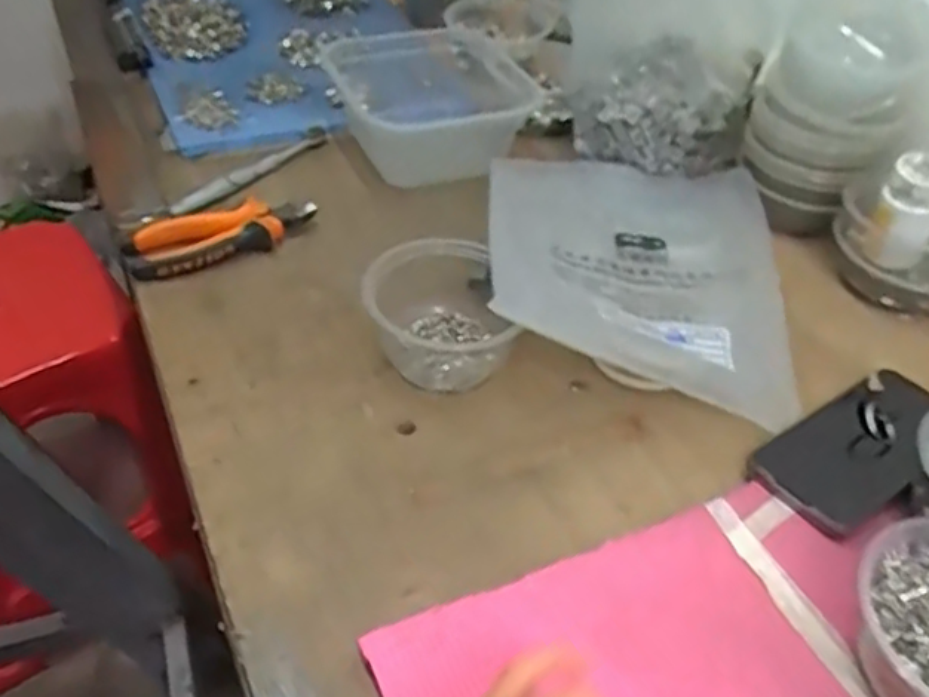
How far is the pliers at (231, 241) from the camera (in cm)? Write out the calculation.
Edges: (123, 259), (318, 210)
True span parallel to the image plane ≈ 16.0 cm
Span in pixels = √((318 - 123)² + (259 - 210)²) = 201 px
Focal length ≈ 840 px
Distance from the camera = focal length × true span / span in pixels = 840 × 16.0 / 201 = 66.9 cm
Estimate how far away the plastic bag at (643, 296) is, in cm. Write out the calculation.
Edges: (490, 305), (784, 305)
True span parallel to the image plane ≈ 22.9 cm
Span in pixels = 784 - 490 = 294 px
Distance from the camera = focal length × true span / span in pixels = 840 × 22.9 / 294 = 65.4 cm
